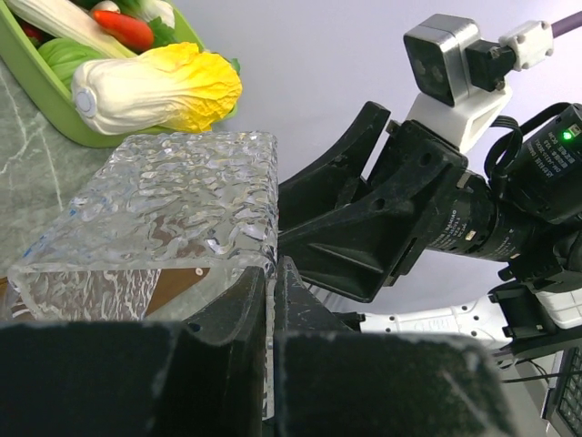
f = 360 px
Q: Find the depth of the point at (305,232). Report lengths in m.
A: 0.20 meters.
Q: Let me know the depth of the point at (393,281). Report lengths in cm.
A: 22 centimeters.
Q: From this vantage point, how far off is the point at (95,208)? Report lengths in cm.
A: 16 centimeters.
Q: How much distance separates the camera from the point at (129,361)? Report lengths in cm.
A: 3 centimeters.
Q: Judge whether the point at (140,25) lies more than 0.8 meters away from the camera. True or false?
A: False.
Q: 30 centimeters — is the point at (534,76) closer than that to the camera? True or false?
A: False.
